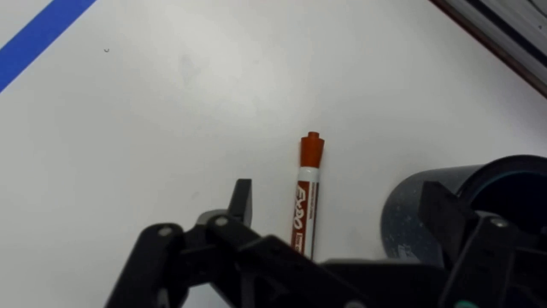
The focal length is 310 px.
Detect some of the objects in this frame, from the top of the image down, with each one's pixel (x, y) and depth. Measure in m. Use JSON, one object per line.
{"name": "orange expo marker", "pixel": [312, 146], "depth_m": 0.250}
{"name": "dark gray cup", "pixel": [513, 188], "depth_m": 0.197}

